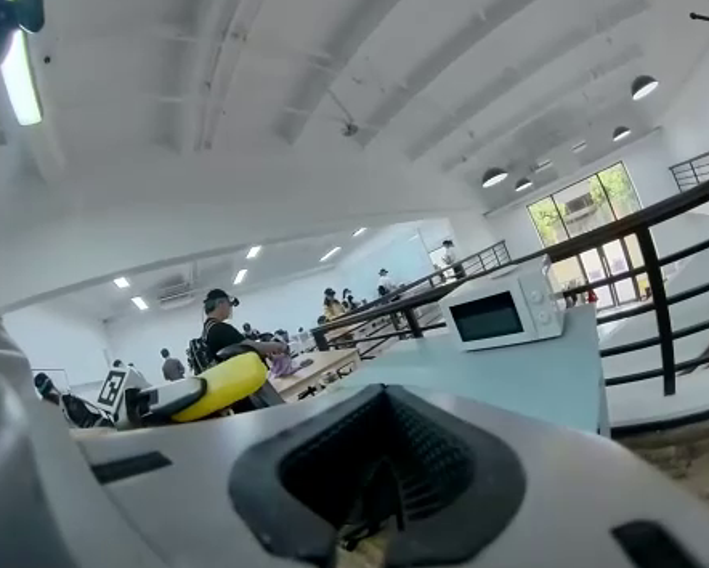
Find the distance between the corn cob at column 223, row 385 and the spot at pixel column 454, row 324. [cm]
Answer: I'd say 88.8 cm.
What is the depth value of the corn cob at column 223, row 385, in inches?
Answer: It's roughly 9.7 in from the lens.
